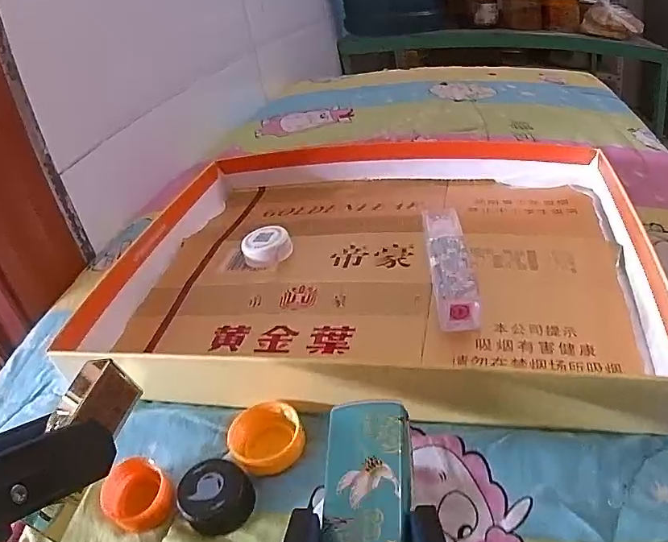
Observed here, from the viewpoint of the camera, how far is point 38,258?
341 millimetres

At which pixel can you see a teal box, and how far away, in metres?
[363, 517], 0.106 metres

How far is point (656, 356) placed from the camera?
0.184m

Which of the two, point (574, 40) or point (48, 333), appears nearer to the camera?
point (48, 333)

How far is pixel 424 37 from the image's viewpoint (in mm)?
1099

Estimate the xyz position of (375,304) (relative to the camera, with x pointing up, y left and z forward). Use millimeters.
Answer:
(-17, -21, 252)

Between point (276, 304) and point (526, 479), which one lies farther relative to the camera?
point (276, 304)

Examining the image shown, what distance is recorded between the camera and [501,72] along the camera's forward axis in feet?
2.269

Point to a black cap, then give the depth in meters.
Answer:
(215,497), 0.163 meters

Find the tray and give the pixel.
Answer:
[372, 388]

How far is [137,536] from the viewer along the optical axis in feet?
0.541

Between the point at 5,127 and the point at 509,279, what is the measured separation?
1.187 feet

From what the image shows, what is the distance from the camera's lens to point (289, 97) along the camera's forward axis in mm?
720

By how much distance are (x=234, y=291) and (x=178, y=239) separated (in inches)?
3.55

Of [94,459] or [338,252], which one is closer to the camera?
[94,459]

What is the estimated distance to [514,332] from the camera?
0.219 metres

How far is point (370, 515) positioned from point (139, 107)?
0.466 meters

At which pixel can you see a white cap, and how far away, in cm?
(266, 247), 29.3 cm

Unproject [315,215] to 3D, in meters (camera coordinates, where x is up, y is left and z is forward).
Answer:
(0.040, 0.013, 0.350)

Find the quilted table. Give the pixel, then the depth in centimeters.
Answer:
[654,541], 12.4 centimeters

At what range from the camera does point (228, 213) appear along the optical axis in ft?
1.257

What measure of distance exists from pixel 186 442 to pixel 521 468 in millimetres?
140

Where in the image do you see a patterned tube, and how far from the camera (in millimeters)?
[449,271], 232 millimeters
